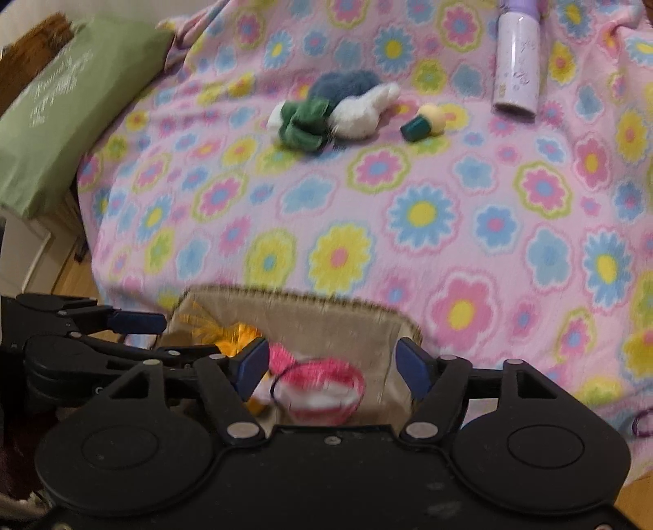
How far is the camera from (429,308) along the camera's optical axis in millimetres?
228

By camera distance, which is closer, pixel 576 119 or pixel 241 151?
pixel 576 119

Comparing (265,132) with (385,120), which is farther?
(265,132)

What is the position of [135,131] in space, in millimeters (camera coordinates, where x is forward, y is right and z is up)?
(424, -361, 251)

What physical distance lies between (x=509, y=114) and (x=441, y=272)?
0.270 meters

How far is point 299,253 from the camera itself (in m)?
0.268

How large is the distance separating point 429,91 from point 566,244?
28.4 centimetres

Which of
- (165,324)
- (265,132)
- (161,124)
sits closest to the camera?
(165,324)

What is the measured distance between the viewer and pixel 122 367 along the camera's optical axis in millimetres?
113

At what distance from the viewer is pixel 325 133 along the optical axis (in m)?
0.337

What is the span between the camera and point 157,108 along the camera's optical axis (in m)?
0.437

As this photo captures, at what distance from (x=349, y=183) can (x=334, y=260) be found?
95 mm

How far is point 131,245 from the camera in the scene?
0.345 meters

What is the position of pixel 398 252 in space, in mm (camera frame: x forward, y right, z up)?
(249, 53, 15)

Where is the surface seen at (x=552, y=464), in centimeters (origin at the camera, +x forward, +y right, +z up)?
(3.8, 4.2, -3.7)

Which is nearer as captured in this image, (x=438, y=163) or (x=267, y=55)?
(x=438, y=163)

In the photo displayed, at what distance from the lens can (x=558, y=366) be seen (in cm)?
17.3

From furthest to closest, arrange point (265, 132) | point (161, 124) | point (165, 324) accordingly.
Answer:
point (161, 124) → point (265, 132) → point (165, 324)

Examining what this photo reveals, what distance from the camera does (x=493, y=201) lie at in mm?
258

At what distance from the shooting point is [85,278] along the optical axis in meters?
1.210

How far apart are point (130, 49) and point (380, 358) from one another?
26.54 inches

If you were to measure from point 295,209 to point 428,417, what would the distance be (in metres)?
0.258

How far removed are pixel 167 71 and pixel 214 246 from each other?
19.41 inches
